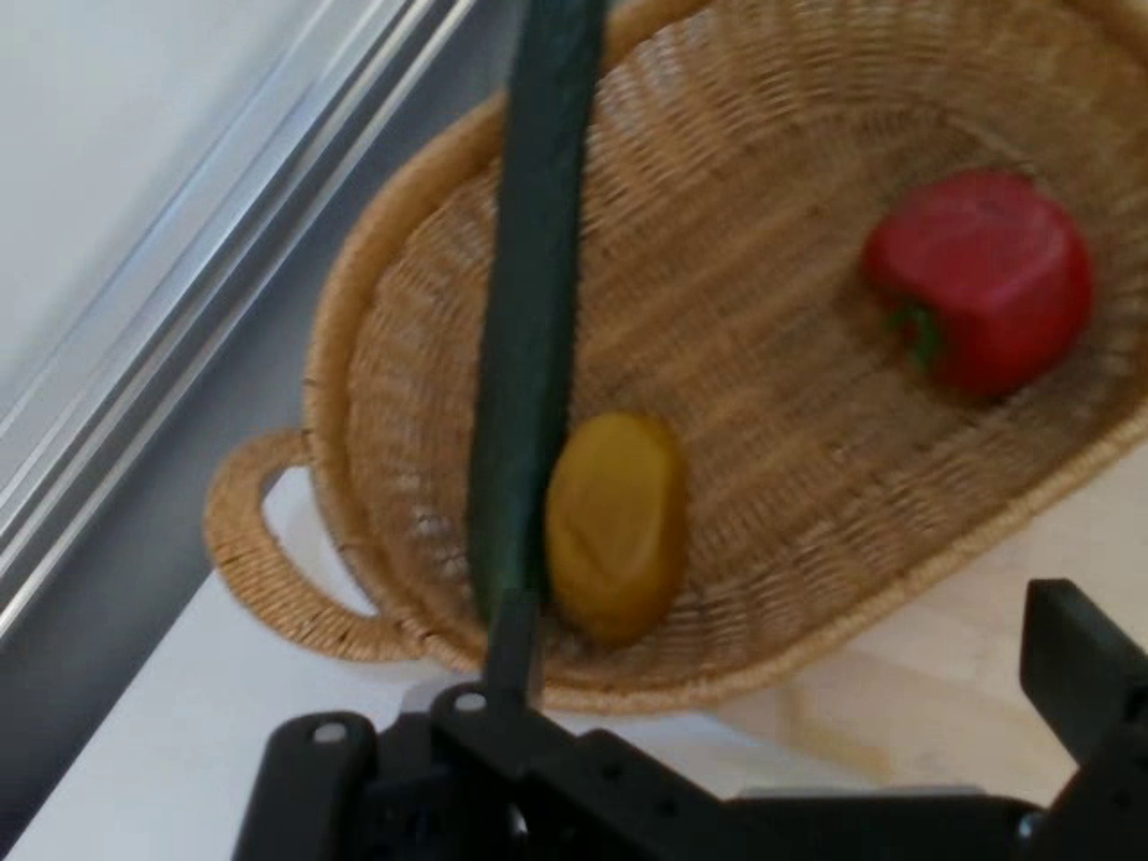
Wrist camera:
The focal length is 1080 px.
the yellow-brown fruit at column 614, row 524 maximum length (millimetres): 90
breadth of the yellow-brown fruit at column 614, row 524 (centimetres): 5
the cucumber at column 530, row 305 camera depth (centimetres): 43
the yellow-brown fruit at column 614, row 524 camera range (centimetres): 40
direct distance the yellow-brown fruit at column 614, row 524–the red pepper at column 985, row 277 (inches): 6
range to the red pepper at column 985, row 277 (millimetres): 381
